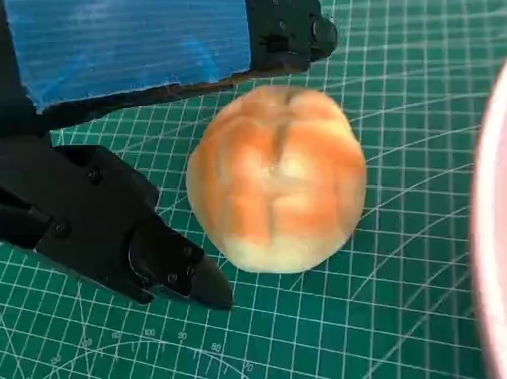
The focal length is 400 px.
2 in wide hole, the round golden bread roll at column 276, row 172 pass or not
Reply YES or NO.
NO
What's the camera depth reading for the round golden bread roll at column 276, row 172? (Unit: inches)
5.2 in
